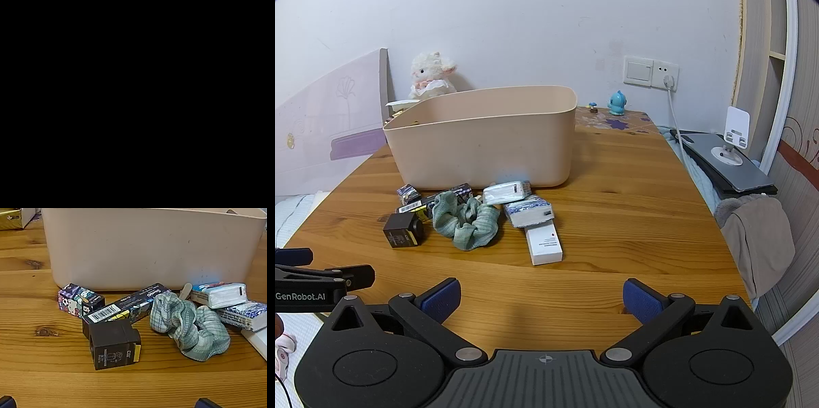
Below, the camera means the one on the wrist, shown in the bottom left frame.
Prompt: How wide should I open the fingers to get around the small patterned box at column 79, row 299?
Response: about 34 mm

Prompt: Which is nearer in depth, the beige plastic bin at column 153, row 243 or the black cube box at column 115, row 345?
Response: the black cube box

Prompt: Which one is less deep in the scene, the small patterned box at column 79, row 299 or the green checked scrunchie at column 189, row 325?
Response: the green checked scrunchie

